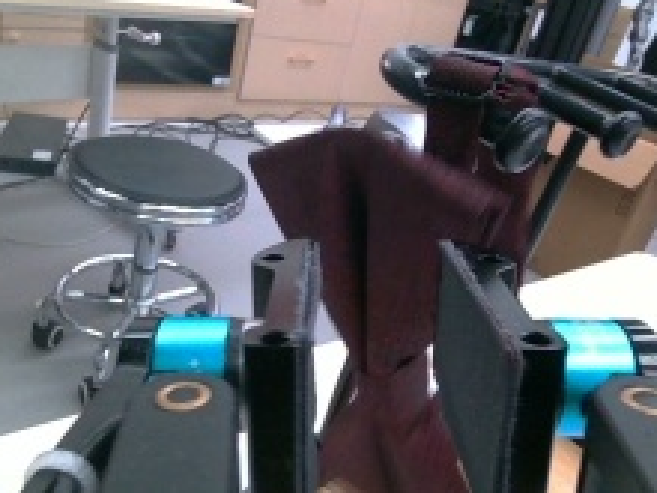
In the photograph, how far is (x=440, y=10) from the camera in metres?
3.433

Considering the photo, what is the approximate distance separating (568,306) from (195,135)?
7.275 ft

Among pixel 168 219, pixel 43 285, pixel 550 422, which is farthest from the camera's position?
pixel 43 285

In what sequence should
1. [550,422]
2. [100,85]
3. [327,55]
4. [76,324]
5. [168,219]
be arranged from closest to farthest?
[550,422] → [168,219] → [76,324] → [100,85] → [327,55]

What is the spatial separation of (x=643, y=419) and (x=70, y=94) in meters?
1.884

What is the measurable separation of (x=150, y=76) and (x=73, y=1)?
1397 mm

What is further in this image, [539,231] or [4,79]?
[4,79]

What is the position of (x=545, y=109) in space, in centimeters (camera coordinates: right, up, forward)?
(5.6, 3.5, 16.9)

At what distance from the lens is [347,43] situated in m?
3.144

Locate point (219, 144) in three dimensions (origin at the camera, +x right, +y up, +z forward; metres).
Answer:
(-0.430, 0.397, 2.548)

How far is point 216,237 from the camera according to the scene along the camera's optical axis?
6.165 feet

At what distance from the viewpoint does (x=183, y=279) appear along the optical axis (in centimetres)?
154.2

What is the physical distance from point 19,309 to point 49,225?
41.1 cm

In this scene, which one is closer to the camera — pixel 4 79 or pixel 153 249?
pixel 153 249

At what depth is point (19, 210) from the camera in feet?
5.752

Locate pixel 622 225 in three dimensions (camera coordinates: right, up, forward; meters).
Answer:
(0.864, 0.060, 1.924)

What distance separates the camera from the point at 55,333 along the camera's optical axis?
1.264 m

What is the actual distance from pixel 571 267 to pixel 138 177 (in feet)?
4.846

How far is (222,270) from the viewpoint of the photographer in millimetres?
1722

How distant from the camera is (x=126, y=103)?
2532 mm

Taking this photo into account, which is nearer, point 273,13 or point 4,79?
point 4,79

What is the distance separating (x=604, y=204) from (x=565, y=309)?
5.176 ft

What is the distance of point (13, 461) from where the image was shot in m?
0.267
